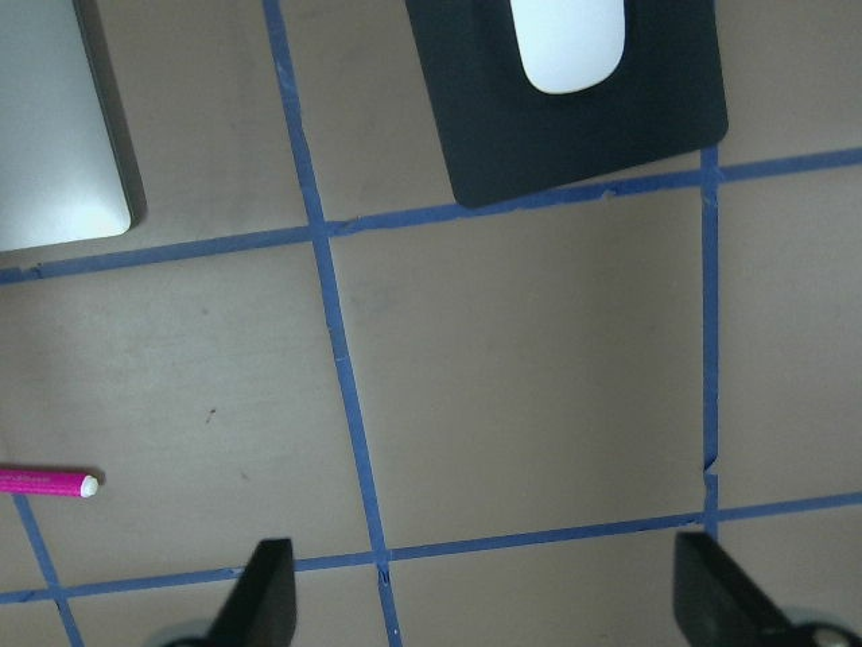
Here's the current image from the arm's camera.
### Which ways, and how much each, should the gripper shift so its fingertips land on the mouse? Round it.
6 cm to the right; 20 cm up; 20 cm forward

